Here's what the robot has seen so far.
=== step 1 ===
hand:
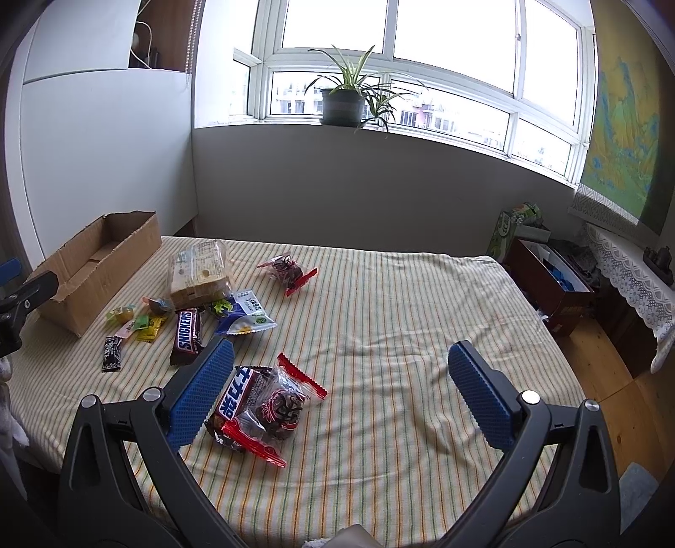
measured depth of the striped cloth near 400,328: 29.3 cm
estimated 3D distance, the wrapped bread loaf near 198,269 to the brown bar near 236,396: 17.1 cm
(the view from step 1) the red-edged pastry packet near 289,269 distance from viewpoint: 32.3 cm
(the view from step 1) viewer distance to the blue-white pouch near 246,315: 25.4 cm
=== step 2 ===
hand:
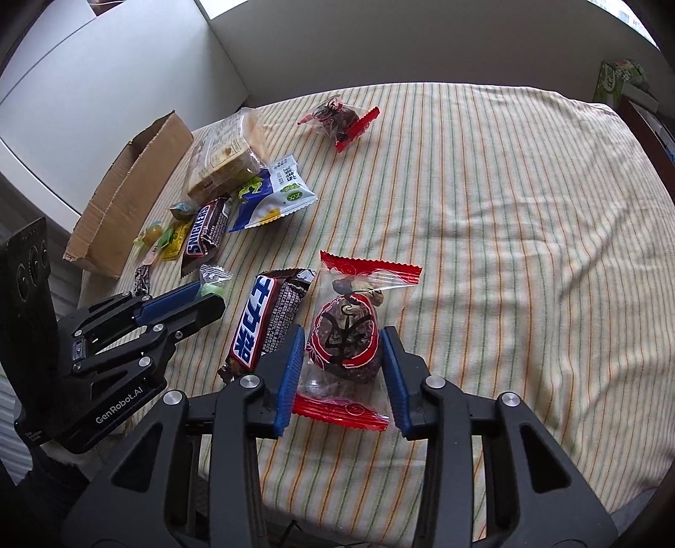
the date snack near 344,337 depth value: 10.4 cm
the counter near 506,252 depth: 13.3 cm
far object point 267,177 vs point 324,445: point 267,177
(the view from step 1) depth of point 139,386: 17.8 cm
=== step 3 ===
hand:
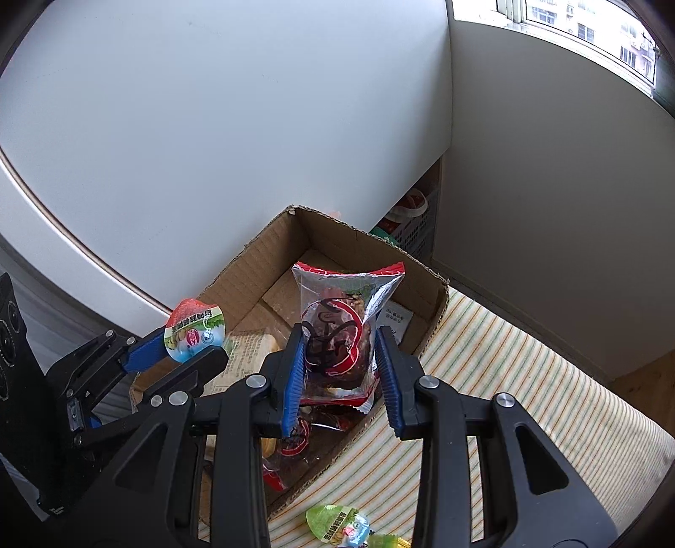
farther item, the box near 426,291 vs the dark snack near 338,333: the box
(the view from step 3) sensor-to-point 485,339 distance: 18.9 cm
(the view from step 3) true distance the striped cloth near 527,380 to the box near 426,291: 12.3 cm
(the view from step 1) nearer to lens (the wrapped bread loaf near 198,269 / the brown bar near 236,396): the brown bar
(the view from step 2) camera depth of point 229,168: 20.6 cm
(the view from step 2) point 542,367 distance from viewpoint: 9.6 cm
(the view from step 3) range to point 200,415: 6.1 cm
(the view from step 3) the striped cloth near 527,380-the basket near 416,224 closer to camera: the striped cloth
